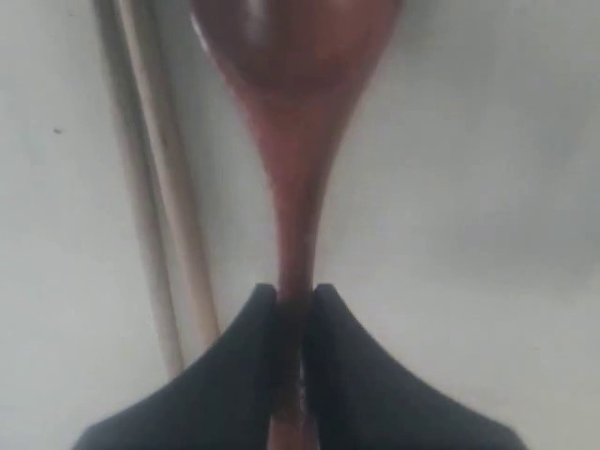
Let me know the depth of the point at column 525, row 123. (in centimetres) 10.9 centimetres.
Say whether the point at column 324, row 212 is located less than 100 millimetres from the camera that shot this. No.
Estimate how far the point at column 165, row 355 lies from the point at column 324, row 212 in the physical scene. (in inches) 4.6 inches.
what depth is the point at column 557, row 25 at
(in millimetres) 95 millimetres.
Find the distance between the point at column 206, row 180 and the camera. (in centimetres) 14.0 centimetres.
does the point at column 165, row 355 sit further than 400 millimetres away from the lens No.
